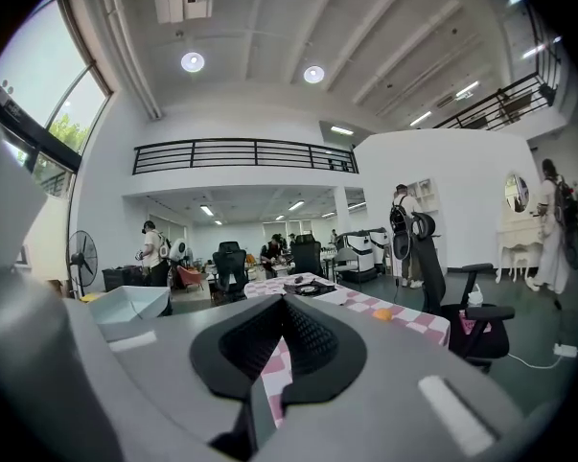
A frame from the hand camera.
What's the distance from my viewpoint to the stove located at column 309, row 288? Report lengths in m. A rough figure will do. Number only.
0.7
Estimate the distance that separates pixel column 377, row 264 and the stove located at column 309, row 288. Report lengths in m. A rough figure will do. Number only.
3.1
Does the camera see pixel column 300, row 173 from a shorter distance than pixel column 362, row 231? (yes/no)
No
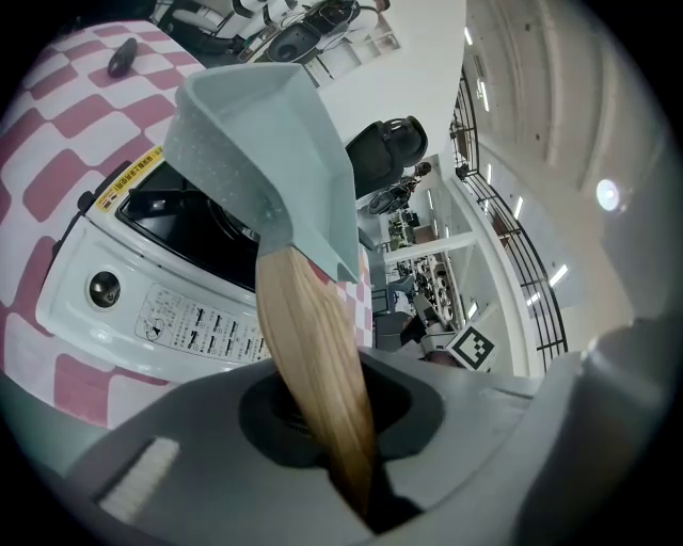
What's the distance from my viewpoint to pixel column 421, row 262? Report lengths in m. A rough figure will do. Number only.
3.7
Estimate the distance that separates pixel column 421, row 262 and pixel column 437, row 278. Report lengths in m. A rough figure will do. Number only.
0.5
Does the camera see pixel column 437, row 278 from a shorter distance than pixel column 204, row 266? (yes/no)
No
